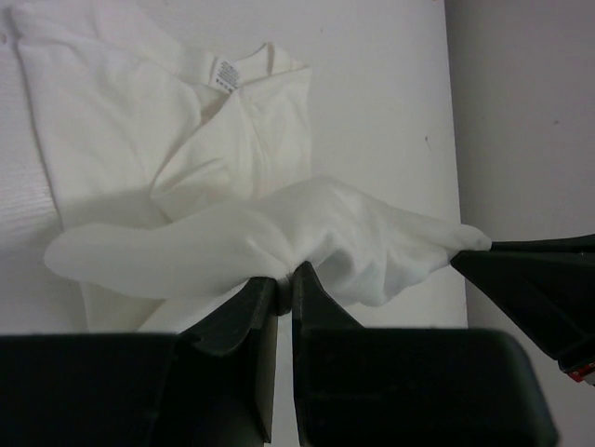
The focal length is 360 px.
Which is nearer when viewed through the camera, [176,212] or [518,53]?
[176,212]

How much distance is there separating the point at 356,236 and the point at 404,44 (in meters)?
0.466

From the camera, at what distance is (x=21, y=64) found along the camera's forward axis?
0.222 meters

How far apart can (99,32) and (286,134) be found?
17.9 centimetres

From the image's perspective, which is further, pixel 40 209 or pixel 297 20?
pixel 297 20

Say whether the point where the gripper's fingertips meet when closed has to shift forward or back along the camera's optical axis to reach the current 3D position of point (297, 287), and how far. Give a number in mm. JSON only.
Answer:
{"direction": "back", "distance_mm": 37}

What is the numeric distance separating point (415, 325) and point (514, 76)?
18.40 inches

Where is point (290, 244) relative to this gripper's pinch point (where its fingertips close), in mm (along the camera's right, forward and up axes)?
(2, -6, 10)

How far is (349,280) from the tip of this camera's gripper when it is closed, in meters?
0.041

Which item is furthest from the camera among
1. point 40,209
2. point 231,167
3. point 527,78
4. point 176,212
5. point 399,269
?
point 527,78

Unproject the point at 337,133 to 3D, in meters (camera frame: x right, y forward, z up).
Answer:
(0.043, 0.425, 0.111)

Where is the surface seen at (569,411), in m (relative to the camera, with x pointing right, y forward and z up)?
(0.502, 0.669, -0.340)

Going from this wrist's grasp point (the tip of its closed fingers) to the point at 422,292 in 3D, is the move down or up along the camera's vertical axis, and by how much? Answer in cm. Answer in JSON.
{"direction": "down", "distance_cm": 8.5}

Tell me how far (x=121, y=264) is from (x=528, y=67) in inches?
28.03

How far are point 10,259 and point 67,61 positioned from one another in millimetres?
132

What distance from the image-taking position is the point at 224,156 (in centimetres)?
32.1

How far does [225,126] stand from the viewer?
1.055ft

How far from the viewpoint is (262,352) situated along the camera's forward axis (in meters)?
0.088

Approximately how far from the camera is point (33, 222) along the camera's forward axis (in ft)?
0.745

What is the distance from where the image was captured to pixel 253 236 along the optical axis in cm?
13.9

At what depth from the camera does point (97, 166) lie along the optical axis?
0.251 meters

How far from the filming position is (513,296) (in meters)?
0.226

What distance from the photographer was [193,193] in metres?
0.299

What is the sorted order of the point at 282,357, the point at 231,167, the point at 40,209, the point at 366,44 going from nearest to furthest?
1. the point at 40,209
2. the point at 231,167
3. the point at 282,357
4. the point at 366,44

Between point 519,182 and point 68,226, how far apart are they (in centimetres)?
70.0

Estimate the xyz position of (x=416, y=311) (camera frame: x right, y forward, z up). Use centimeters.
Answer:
(18.1, 56.2, -12.8)

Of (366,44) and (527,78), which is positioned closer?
(366,44)
